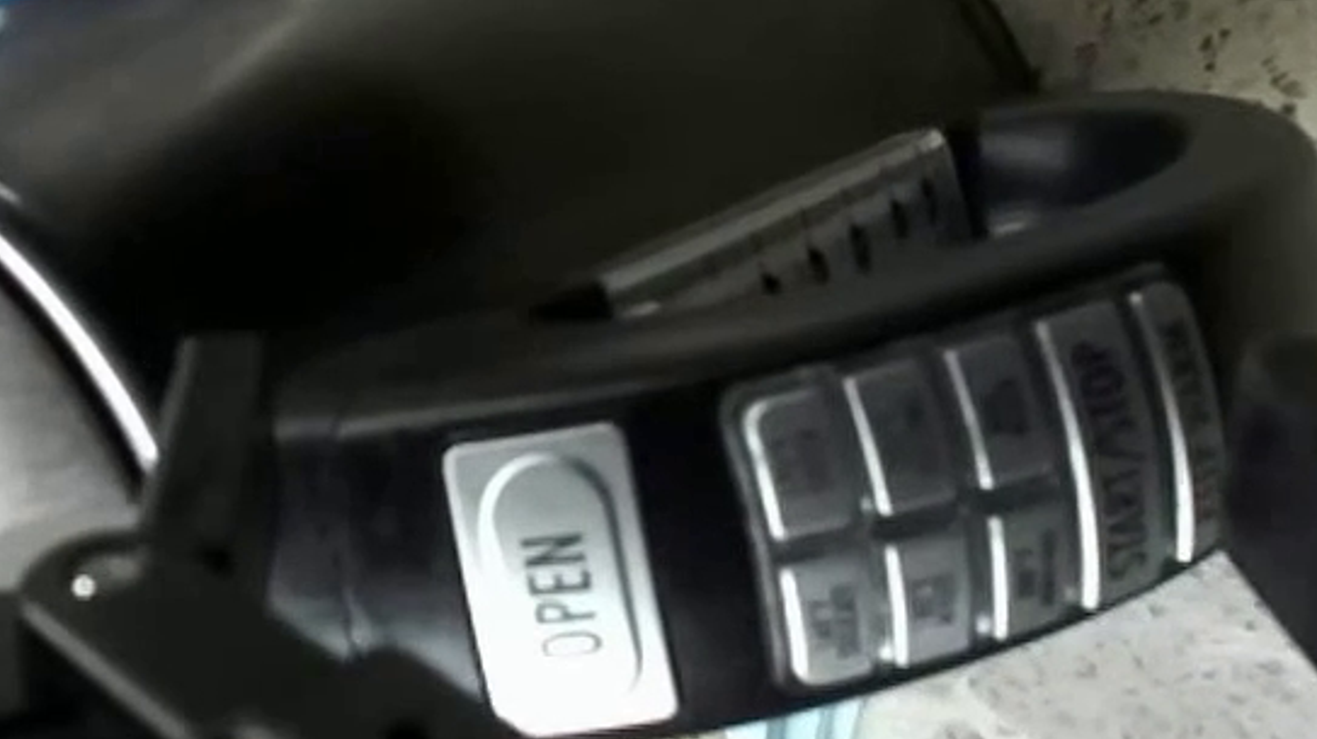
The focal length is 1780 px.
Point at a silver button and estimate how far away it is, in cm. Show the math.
Location: (1090, 357)
Edge pixels: (1085, 305), (1134, 592)
Size in pixels = √((1134 - 1085)² + (592 - 305)²) = 291 px
Physical size ≈ 2.9 cm
Distance from the camera = focal length · physical size / size in pixels = 1780 · 2.9 / 291 = 17.7 cm
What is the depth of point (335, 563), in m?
0.17
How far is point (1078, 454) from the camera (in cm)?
17.7
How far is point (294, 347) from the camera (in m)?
0.19
